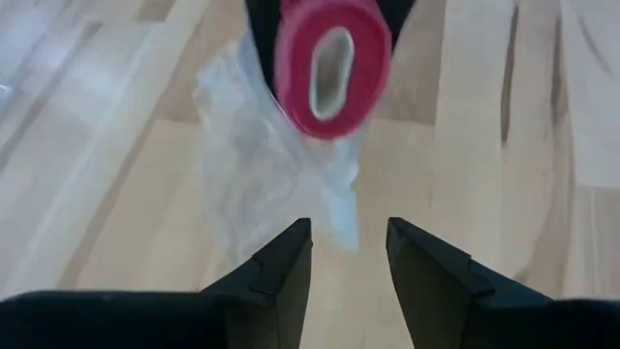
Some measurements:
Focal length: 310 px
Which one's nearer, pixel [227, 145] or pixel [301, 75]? It's pixel [301, 75].
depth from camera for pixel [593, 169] Estimated at 0.201 metres.
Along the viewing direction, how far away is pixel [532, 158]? Around 0.209 metres.
